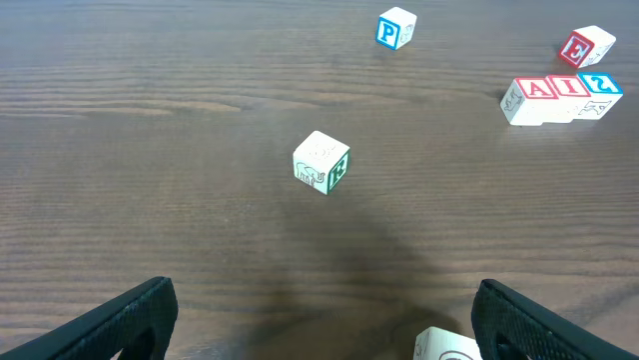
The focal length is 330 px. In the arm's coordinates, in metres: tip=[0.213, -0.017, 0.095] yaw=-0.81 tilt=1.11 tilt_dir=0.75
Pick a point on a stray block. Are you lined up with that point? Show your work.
Stray block: at (589, 43)
Where the gripper would land, going straight down: (314, 356)
Gap right in the image ~ 0.277 m
Gap up in the image ~ 0.283 m
Image right, in the arm's axes = (cos(yaw), sin(yaw)) = (cos(-0.81), sin(-0.81)) = (0.689, -0.724)
Image up, in the arm's axes = (-sin(yaw), cos(yaw)) = (0.724, 0.689)
Move = gap right * image right + gap up * image up = 0.277 * (0.689, -0.724) + 0.283 * (0.724, 0.689) = (0.396, -0.006) m
New position = tip + move = (0.213, -0.017) + (0.396, -0.006) = (0.609, -0.023) m
Length of the move = sqrt(0.396**2 + (-0.006)**2) = 0.396 m
Lined up (within 0.02 m)? 0.396 >= 0.02, so no
